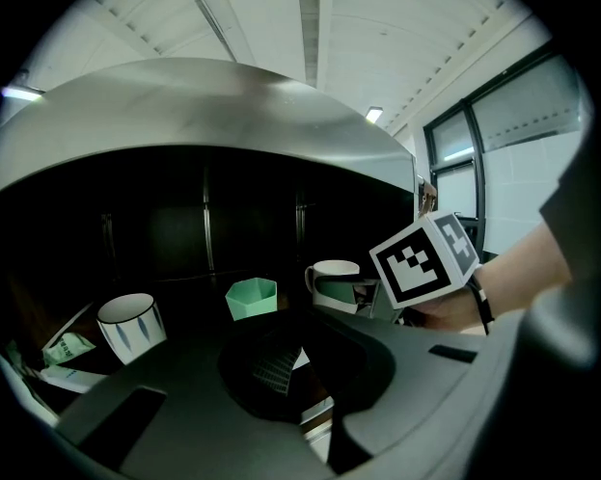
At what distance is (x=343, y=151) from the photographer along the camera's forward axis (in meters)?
0.125

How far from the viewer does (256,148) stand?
86mm

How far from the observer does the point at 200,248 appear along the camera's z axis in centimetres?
43.5

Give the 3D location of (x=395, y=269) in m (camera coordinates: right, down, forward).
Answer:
(0.087, 0.027, 0.119)

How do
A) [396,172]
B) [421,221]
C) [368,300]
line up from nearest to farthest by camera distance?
[421,221] < [368,300] < [396,172]

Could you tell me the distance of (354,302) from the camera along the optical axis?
172mm

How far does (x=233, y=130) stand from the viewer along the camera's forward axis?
0.076 meters

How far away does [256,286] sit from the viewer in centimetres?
21.5

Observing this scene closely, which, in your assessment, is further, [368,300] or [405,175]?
[405,175]

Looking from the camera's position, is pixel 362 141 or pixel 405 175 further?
pixel 405 175

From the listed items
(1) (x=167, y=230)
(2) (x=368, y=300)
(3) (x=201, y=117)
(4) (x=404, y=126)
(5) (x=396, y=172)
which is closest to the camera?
(3) (x=201, y=117)

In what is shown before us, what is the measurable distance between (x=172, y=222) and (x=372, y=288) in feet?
1.836

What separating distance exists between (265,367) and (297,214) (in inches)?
22.72

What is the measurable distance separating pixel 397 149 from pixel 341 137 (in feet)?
0.448

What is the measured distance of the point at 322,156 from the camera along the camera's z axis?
11.4 cm

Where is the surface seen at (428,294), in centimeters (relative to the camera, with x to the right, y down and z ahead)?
(10.7, 4.6, 9.5)

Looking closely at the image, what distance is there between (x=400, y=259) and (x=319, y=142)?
0.411ft

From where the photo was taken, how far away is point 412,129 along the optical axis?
6.360 ft

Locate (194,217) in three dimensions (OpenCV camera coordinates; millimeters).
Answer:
(-351, -74, 415)

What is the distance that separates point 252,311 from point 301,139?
179mm

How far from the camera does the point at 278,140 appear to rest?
92 mm

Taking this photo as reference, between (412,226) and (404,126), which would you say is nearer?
(412,226)

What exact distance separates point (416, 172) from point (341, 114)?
0.217 m
